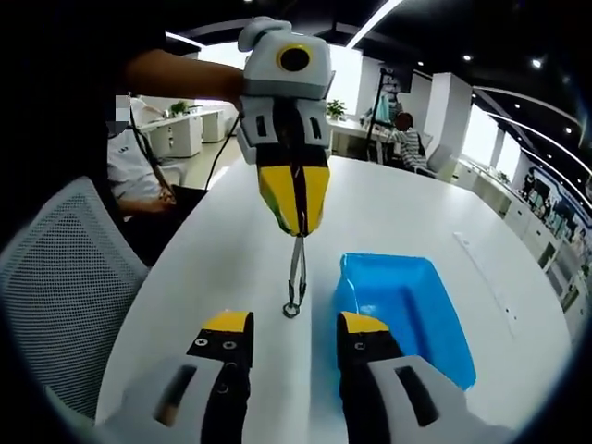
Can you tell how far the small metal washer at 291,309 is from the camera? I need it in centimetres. ~19.6 cm
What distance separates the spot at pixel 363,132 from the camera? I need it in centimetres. ~186.1 cm
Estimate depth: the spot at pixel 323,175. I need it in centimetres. ~13.7 cm
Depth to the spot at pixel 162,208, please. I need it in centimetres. ~65.4 cm
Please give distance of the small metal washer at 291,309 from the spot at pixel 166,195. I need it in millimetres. ~784 mm
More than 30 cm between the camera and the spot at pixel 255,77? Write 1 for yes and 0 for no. 0
